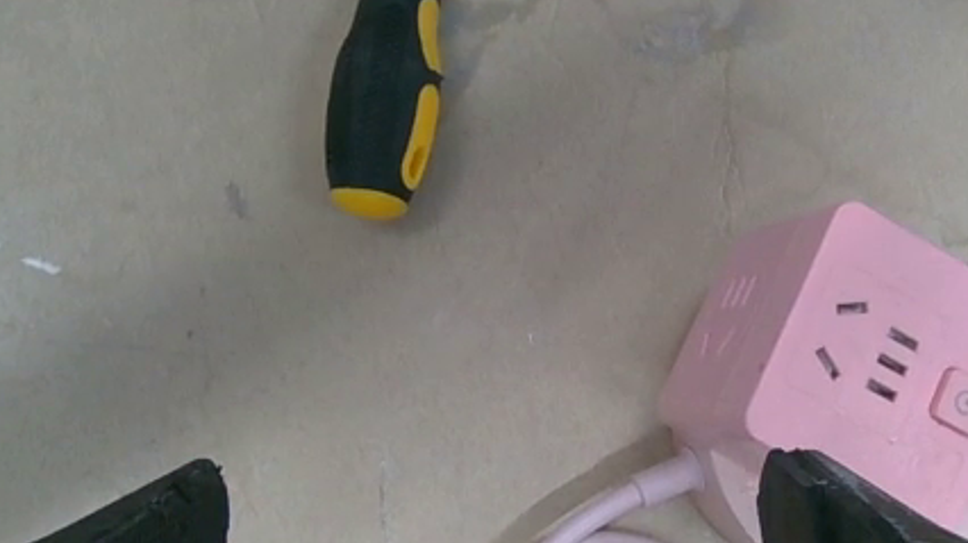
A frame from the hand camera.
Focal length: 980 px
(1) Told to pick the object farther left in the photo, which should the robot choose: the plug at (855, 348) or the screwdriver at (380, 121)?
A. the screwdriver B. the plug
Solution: A.
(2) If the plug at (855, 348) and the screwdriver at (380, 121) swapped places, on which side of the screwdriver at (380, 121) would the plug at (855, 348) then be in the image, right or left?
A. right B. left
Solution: B.
